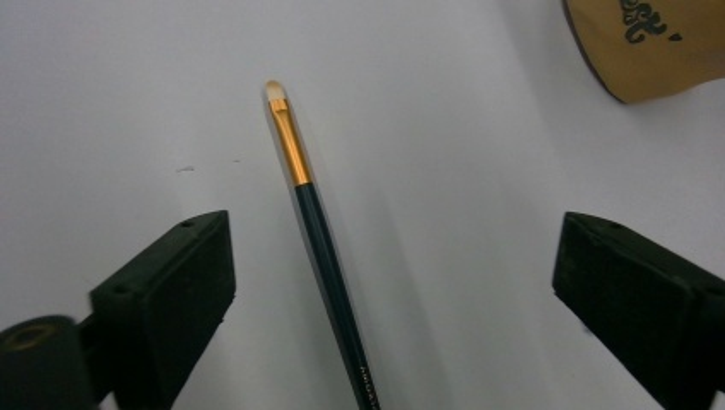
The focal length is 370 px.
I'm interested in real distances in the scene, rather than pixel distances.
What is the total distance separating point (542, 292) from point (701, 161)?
10.3cm

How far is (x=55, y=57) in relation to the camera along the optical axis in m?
0.14

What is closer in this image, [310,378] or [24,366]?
[24,366]

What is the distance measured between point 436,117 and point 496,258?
6.5cm

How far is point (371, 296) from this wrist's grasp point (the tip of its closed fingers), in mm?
46

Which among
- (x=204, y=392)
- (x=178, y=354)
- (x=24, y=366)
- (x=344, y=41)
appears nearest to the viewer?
(x=24, y=366)

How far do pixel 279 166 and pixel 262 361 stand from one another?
0.246ft

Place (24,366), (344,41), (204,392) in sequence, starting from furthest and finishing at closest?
(344,41), (204,392), (24,366)

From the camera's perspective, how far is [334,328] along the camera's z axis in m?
0.14

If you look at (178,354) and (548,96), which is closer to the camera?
(178,354)

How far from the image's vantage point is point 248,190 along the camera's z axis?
14.6 centimetres

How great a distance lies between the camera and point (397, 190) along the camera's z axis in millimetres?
154

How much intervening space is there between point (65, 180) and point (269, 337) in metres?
0.10

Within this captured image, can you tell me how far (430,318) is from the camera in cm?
14.9

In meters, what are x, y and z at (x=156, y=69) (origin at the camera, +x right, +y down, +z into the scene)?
(-0.082, -0.054, 0.147)

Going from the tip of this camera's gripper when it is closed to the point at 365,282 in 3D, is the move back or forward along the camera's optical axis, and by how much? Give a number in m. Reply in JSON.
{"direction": "forward", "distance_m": 0.035}

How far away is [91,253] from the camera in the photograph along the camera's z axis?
13.6cm

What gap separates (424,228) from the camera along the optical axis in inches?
6.04

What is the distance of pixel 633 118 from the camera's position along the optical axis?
0.17 m

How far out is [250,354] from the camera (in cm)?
13.9

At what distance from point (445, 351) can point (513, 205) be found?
2.65 inches

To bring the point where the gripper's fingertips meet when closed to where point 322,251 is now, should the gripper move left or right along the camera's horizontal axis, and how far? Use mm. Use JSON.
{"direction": "left", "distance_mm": 24}

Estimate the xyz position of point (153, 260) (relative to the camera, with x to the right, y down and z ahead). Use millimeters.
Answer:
(-39, 10, 69)

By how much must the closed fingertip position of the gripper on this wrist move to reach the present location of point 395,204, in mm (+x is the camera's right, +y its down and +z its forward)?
(5, -7, 41)

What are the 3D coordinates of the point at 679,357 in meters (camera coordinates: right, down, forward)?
(0.052, 0.025, 0.061)

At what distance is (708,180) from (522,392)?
0.436 ft

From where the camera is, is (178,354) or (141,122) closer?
(178,354)
